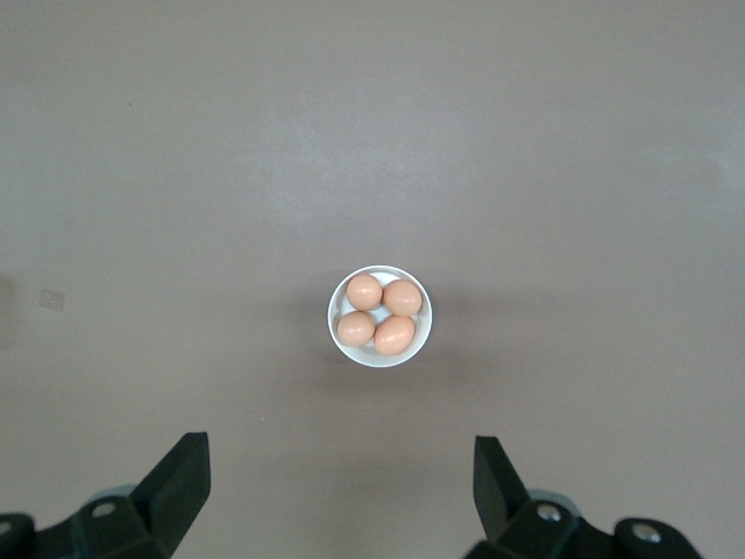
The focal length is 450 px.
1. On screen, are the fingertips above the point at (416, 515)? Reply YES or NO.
YES
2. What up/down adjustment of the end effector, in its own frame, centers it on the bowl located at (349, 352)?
6.5 centimetres down
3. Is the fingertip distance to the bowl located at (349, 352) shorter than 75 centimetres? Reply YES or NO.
YES
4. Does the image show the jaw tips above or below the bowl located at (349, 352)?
below
